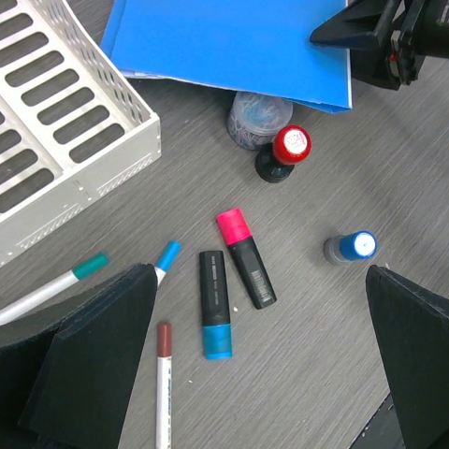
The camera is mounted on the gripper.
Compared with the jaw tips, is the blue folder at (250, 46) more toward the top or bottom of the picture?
top
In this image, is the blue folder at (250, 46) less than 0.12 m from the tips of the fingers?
nope
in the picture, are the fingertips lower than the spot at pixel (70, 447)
nope
